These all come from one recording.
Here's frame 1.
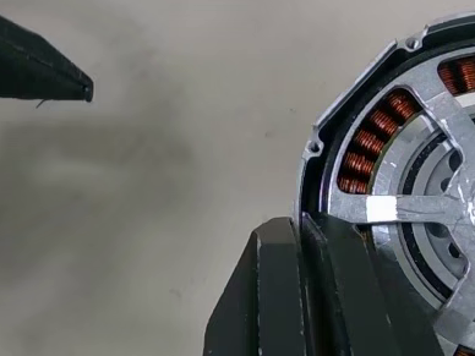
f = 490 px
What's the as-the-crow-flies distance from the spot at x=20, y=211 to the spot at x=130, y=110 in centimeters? I'd say 5.1 centimeters.
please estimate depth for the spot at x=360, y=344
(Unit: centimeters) Maybe 6.2 centimeters.
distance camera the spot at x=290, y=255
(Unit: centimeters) Somewhere near 7.7 centimeters.
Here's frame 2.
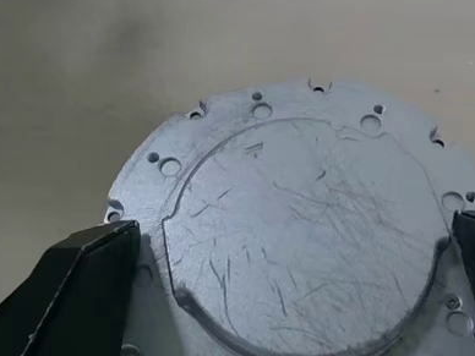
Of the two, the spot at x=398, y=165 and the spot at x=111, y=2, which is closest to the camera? The spot at x=398, y=165.
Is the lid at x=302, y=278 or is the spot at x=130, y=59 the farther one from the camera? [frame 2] The spot at x=130, y=59 is farther.
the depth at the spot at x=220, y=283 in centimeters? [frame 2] Its depth is about 9.3 centimeters.
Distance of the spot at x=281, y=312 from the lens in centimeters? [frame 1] I'd say 6.7 centimeters.
